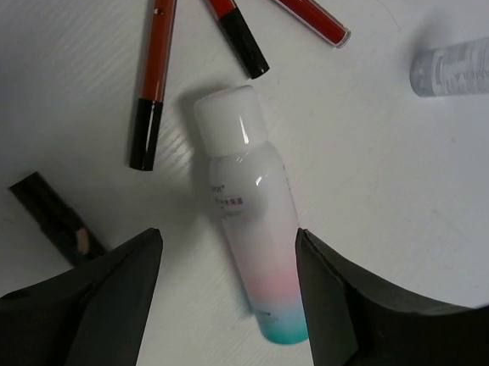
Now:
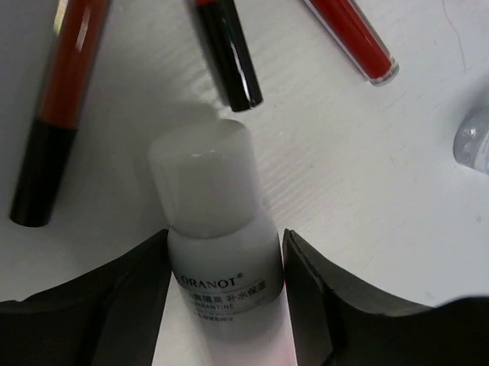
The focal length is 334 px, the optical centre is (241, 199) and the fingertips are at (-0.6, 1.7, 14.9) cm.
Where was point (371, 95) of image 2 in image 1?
[339, 56]
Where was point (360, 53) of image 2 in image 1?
[324, 29]
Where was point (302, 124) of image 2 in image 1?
[298, 83]
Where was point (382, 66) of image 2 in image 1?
[340, 33]
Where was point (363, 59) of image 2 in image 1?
[327, 32]
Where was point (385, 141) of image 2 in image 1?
[358, 87]
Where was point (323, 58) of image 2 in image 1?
[300, 37]
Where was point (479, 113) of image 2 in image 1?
[420, 57]
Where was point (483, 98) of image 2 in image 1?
[420, 47]
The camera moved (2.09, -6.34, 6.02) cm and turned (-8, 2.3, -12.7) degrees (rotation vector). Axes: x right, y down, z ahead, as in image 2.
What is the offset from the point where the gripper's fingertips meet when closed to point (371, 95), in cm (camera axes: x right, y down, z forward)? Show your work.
Same point in image 1: (339, 56)
Lens distortion: small
With the camera's turn undone = (339, 56) rotated by (8, -2.3, 12.7) degrees = (367, 26)
Parallax in y = 26 - 95 = -69 px
Pixels from centre = 26 - 199 = -173 px
Depth = (focal length * move down - pixels from centre * move ahead) / parallax = (334 * (-6.34) - (-173) * 6.02) / (-69) = (-2117.56 - (-1041.46)) / (-69) = -1076.1 / (-69) = 15.6 cm
Right of the camera = (x - centre x) * depth / focal length = (371 - 241) * 15.6 / 334 = 6.1 cm
Down from the camera = (y - centre y) * depth / focal length = (95 - 199) * 15.6 / 334 = -4.9 cm
Offset = (right, down, depth) - fingertips = (6.1, -4.9, 15.6) - (-0.6, 1.7, 14.9) = (6.7, -6.6, 0.7) cm
Would the fingertips close on that exact spot? no
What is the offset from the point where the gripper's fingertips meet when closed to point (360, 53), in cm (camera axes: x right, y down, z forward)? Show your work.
Same point in image 1: (324, 29)
Lens distortion: small
With the camera's turn undone = (324, 29) rotated by (8, -2.3, 12.7) degrees = (359, -8)
Parallax in y = -8 - 53 = -61 px
Pixels from centre = -8 - 199 = -207 px
Depth = (focal length * move down - pixels from centre * move ahead) / parallax = (334 * (-6.34) - (-207) * 6.02) / (-61) = (-2117.56 - (-1246.14)) / (-61) = -871.42 / (-61) = 14.3 cm
Right of the camera = (x - centre x) * depth / focal length = (360 - 241) * 14.3 / 334 = 5.1 cm
Down from the camera = (y - centre y) * depth / focal length = (53 - 199) * 14.3 / 334 = -6.3 cm
Offset = (right, down, depth) - fingertips = (5.1, -6.3, 14.3) - (-0.6, 1.7, 14.9) = (5.7, -8.0, -0.6) cm
Would the fingertips close on that exact spot? no
